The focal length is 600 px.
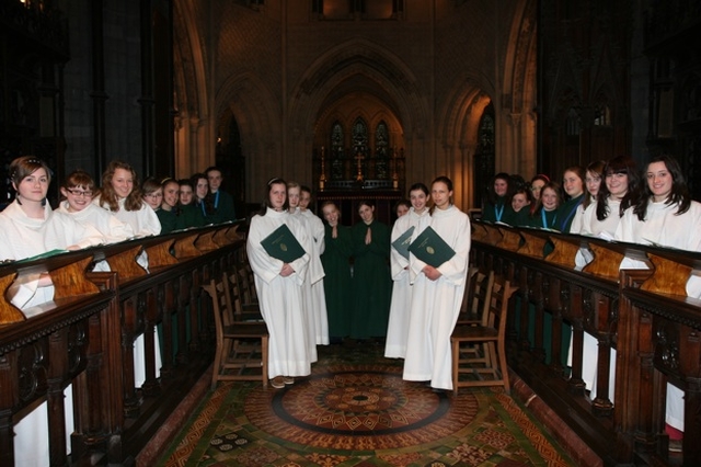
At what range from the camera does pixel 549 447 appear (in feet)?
12.6

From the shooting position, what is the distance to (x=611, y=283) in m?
3.30

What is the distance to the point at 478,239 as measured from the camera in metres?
7.60

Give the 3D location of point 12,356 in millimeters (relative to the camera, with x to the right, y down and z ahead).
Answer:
(-1309, 477, 2307)

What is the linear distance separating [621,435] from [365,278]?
4.13 metres

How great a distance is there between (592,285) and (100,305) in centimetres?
279

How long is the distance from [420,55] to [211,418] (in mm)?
17565

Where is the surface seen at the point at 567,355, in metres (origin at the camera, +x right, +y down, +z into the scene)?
(1.72, 0.97, 4.71)

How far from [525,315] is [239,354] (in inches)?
120

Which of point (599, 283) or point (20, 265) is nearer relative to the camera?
point (20, 265)

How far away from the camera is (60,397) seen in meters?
2.75

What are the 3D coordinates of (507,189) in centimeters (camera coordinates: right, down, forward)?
(194, -55, 735)

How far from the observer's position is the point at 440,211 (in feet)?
17.3

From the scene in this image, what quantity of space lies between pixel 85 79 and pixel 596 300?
8455 millimetres

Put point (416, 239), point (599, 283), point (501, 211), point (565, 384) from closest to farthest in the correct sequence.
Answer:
1. point (599, 283)
2. point (565, 384)
3. point (416, 239)
4. point (501, 211)

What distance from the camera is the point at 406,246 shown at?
5871 millimetres

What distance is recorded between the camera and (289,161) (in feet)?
66.5

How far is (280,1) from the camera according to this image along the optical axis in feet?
65.4

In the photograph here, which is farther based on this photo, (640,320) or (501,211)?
(501,211)

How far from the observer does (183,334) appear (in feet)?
16.5

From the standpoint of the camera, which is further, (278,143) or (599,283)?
(278,143)

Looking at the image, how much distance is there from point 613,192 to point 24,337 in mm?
3694

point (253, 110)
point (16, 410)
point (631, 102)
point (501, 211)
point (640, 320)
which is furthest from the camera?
point (253, 110)
